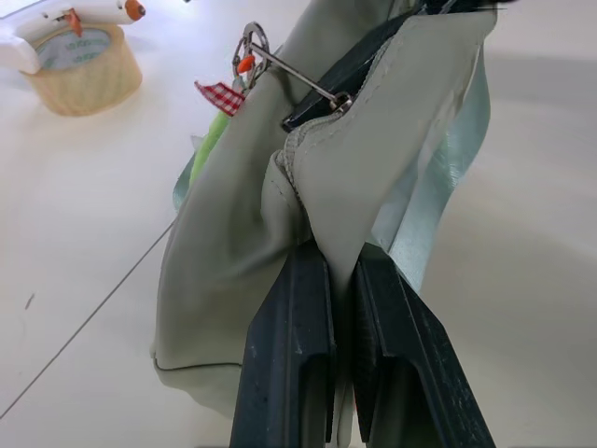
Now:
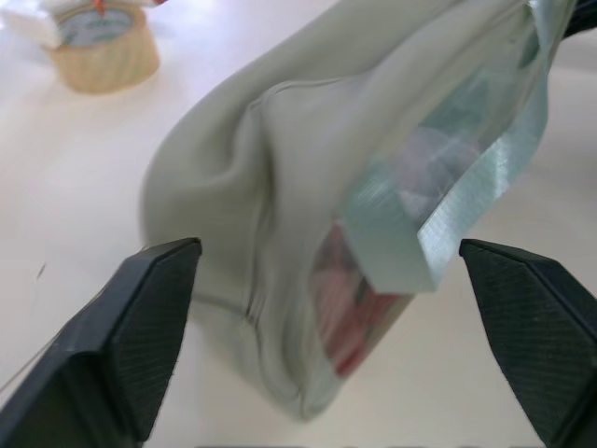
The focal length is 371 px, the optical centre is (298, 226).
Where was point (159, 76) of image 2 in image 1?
[141, 92]
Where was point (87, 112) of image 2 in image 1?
[70, 135]
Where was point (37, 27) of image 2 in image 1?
[14, 54]
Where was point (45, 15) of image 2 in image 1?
[20, 41]
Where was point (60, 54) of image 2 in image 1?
[39, 79]
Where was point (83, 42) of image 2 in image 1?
[61, 65]
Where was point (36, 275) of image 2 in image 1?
[26, 306]
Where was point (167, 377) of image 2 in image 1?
on the gripper
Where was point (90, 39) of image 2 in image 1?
[68, 61]
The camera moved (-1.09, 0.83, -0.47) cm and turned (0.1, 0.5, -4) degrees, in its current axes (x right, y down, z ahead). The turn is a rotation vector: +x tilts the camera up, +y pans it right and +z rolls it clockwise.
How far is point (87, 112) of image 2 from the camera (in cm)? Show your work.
Same point in image 1: (70, 135)
Lens distortion: small
Without the rotation = (70, 135) rotated by (-0.1, -0.5, 4) degrees = (73, 119)
Shift in x = 73 - 87 = -14 px
Pixels from centre = 73 - 298 = -225 px
Depth = (focal length × move right - pixels from centre × move ahead) / shift = (371 × (-1.09) - (-225) × (-0.47)) / (-14) = (-404.39 - 105.75) / (-14) = -510.14 / (-14) = 36.4 cm
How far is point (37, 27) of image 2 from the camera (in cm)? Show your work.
Same point in image 1: (14, 54)
Lens distortion: small
Without the rotation = (14, 54) rotated by (-0.1, -0.5, 4) degrees = (22, 34)
Shift in x = 22 - 37 = -15 px
Pixels from centre = 22 - 298 = -276 px
Depth = (focal length × move right - pixels from centre × move ahead) / shift = (371 × (-1.09) - (-276) × (-0.47)) / (-15) = (-404.39 - 129.72) / (-15) = -534.11 / (-15) = 35.6 cm
